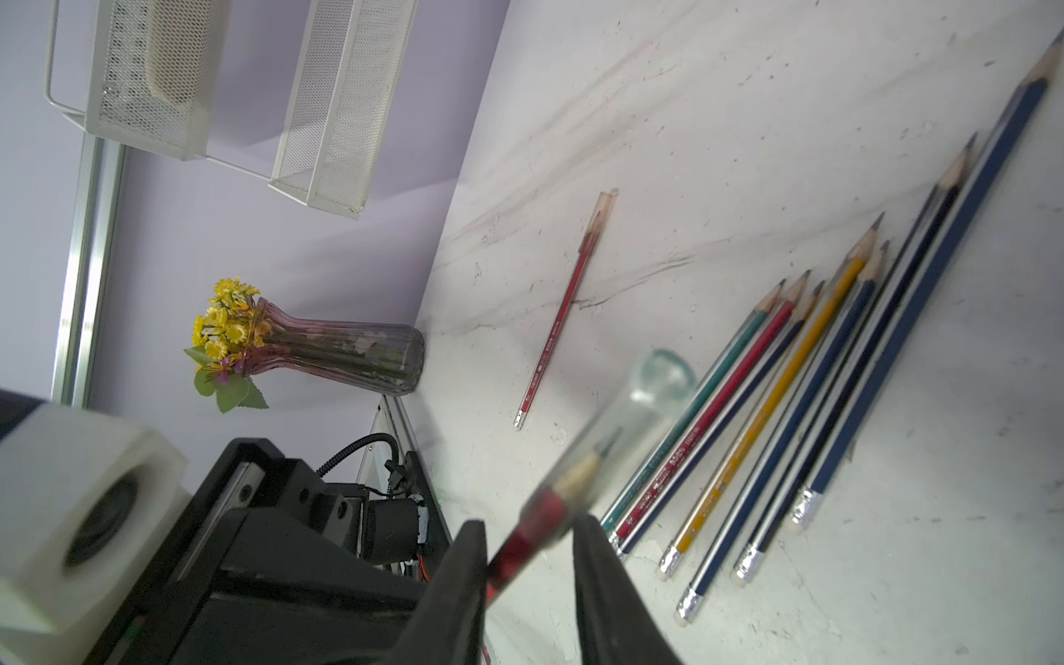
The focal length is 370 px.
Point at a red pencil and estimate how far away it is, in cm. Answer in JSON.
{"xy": [607, 197], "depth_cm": 28.8}
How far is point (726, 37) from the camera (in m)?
0.231
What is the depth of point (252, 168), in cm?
50.0
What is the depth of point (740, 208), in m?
0.204
